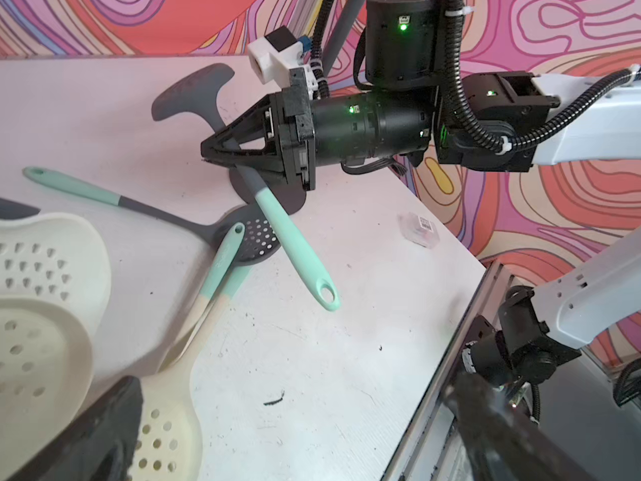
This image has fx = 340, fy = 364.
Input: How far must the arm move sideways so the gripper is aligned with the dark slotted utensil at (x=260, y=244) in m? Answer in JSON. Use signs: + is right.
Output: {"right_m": -0.049}
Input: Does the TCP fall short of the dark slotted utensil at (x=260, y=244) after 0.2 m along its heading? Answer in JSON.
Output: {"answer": true}
